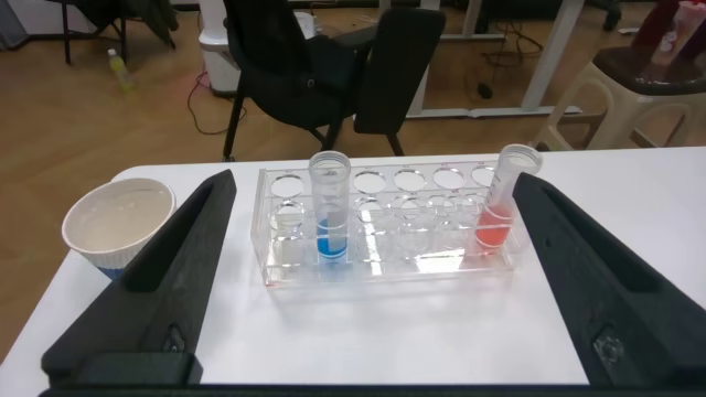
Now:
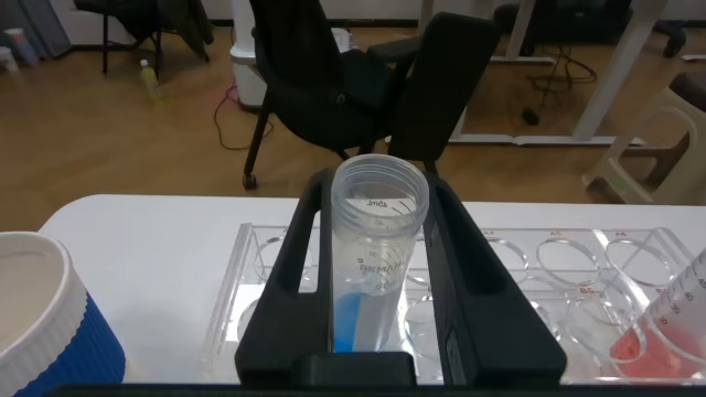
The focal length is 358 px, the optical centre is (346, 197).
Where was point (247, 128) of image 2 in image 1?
[221, 113]
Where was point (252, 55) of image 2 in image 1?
[221, 43]
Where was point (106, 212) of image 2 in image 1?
[149, 178]
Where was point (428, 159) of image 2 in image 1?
[390, 133]
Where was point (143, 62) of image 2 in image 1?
[111, 51]
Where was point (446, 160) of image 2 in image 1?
[410, 133]
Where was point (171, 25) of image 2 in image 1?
[134, 12]
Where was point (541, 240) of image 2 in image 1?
[435, 170]
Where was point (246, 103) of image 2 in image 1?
[218, 89]
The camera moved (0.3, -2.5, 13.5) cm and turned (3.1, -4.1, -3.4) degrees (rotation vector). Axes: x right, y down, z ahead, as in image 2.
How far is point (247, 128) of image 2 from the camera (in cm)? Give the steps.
Same point in image 1: (221, 113)
Lens distortion: small
Corrected for the turn = (221, 113) rotated by (-3.1, 4.1, 3.4) degrees = (255, 129)
Disparity in x = 255 − 247 = 8 px, too small to triangulate
Depth ≈ 171.6 cm
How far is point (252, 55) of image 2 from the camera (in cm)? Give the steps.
Same point in image 1: (221, 43)
Lens distortion: small
Corrected for the turn = (221, 43) rotated by (-3.1, 4.1, 3.4) degrees = (260, 62)
Disparity in x = 260 − 252 = 8 px, too small to triangulate
Depth ≈ 163.5 cm
